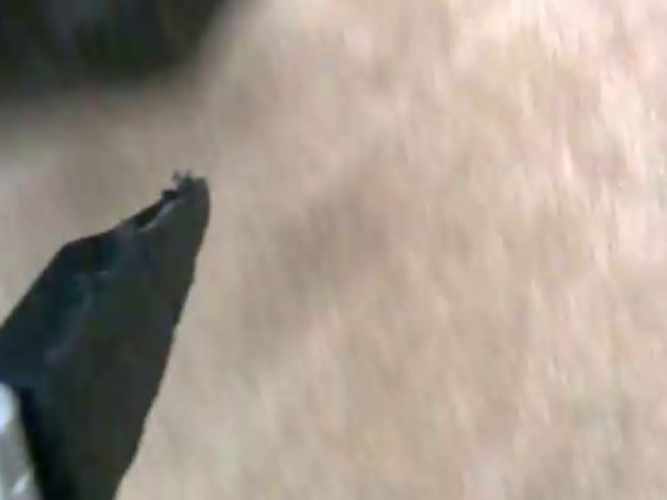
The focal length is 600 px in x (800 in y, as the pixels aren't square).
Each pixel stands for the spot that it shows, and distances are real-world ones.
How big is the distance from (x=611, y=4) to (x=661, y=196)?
16.9cm

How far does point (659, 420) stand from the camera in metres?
0.369

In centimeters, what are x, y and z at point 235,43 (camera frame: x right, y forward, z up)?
(-7.9, 48.8, 12.8)

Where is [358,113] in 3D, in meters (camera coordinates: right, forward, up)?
(0.021, 0.463, 0.081)

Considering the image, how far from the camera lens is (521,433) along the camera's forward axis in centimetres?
36.4

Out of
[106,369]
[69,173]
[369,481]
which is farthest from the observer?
[69,173]

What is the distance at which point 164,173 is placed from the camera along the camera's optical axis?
435 mm

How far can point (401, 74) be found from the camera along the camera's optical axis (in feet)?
1.577

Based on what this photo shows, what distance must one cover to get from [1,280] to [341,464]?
9.16 inches

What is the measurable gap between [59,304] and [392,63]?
1.389 feet

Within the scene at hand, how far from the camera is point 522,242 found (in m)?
0.420

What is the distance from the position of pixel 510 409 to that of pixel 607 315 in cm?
9.3

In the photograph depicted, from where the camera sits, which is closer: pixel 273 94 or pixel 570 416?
pixel 570 416

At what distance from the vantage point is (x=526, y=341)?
389mm

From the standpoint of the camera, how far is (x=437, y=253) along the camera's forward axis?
0.414 m

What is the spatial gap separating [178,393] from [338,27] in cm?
26.4

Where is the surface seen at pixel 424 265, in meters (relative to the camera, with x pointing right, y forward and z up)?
(0.064, 0.410, -0.008)

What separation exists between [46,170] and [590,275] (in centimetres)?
38.9

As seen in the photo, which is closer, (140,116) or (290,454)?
(290,454)

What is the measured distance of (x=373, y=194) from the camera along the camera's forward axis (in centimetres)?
43.3

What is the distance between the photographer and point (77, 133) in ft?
1.467

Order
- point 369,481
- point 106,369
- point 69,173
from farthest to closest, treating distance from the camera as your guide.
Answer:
1. point 69,173
2. point 369,481
3. point 106,369

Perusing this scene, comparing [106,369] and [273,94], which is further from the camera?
[273,94]
